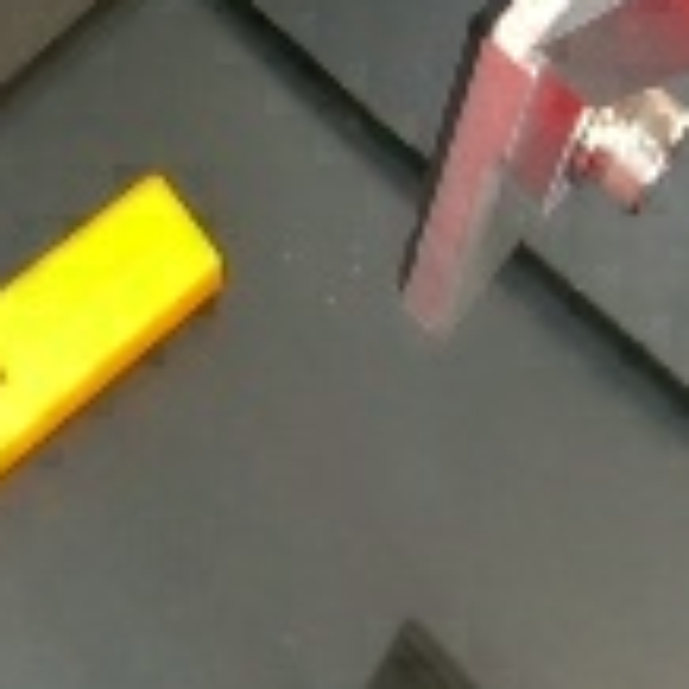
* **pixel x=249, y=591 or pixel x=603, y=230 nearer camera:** pixel x=249, y=591
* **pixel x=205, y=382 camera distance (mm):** 327
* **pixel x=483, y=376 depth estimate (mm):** 346
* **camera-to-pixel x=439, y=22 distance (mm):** 363
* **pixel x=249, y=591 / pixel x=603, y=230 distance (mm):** 148
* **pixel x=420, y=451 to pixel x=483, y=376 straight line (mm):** 32
